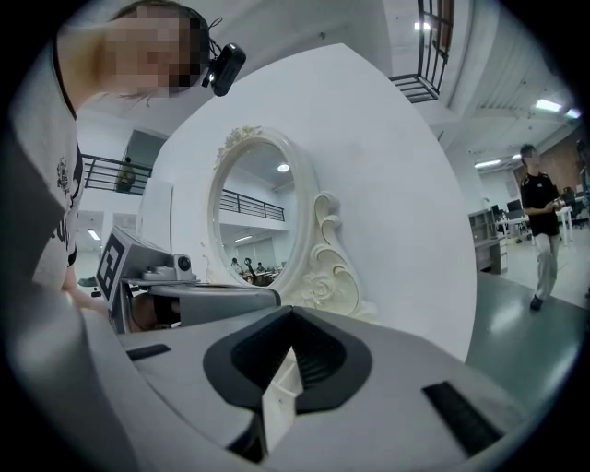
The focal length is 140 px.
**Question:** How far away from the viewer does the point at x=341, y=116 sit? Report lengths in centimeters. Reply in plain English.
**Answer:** The point at x=341, y=116 sits 33.1 cm from the camera.

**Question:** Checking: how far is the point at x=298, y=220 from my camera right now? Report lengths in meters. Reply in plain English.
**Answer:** In this image, the depth of the point at x=298, y=220 is roughly 0.339 m.

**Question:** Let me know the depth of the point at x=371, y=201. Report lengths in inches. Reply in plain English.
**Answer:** The point at x=371, y=201 sits 11.8 in from the camera.

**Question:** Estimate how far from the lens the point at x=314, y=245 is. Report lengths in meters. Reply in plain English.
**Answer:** In this image, the depth of the point at x=314, y=245 is roughly 0.326 m.

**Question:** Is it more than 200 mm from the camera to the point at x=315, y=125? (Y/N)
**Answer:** Y

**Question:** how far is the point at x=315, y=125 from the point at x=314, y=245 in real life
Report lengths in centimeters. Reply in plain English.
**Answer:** The estimated distance from the point at x=315, y=125 to the point at x=314, y=245 is 37.1 cm.

